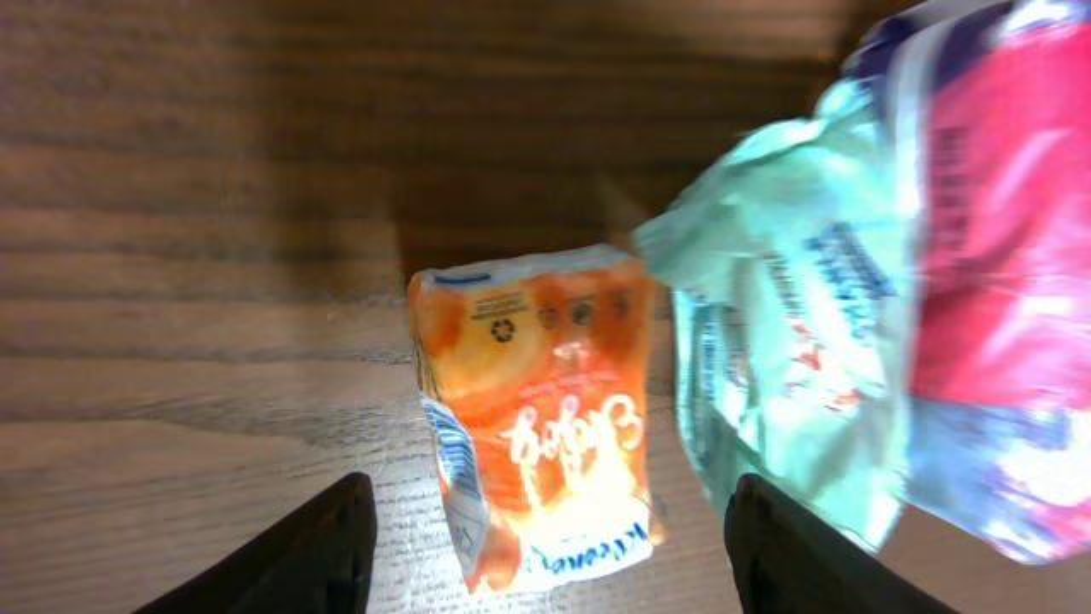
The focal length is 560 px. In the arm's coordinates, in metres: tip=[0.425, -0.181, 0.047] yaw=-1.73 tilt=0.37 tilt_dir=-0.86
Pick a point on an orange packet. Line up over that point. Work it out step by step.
Orange packet: pixel (532, 323)
Going straight down, the gripper lands at: (523, 456)
Gap right in the picture ≈ 0.002 m
Gap up in the picture ≈ 0.028 m
Picture right, in the arm's axes = (cos(yaw), sin(yaw)) = (cos(-1.73), sin(-1.73)) = (-0.159, -0.987)
Picture up, in the arm's axes = (-sin(yaw), cos(yaw)) = (0.987, -0.159)
Move = gap right × picture right + gap up × picture up = 0.002 × (-0.159, -0.987) + 0.028 × (0.987, -0.159) = (0.027, -0.006) m
Target = tip + move = (0.425, -0.181) + (0.027, -0.006) = (0.452, -0.187) m
Distance to move = √(0.027² + (-0.006)²) = 0.028 m
Lined up before moving (within 0.02 m)? 0.028 ≥ 0.02, so no
